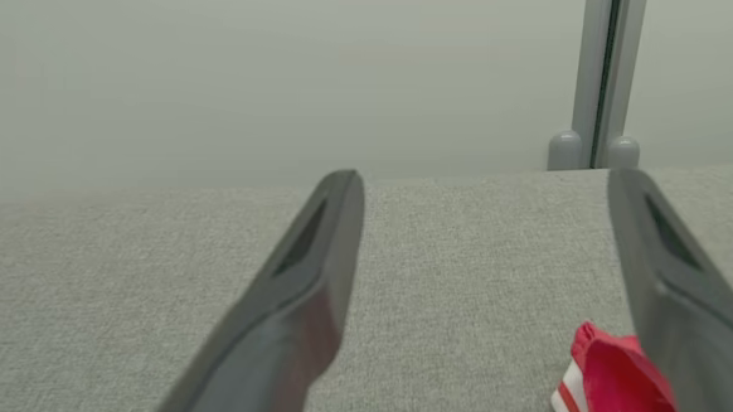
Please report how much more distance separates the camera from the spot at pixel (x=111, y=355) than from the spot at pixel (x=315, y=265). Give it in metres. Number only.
0.203
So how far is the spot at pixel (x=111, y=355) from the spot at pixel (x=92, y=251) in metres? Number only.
0.095
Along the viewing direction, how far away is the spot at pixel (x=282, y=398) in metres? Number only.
0.076
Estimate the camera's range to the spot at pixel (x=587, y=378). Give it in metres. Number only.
0.205
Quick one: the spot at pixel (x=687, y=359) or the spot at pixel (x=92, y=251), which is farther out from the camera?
spot at pixel (x=92, y=251)
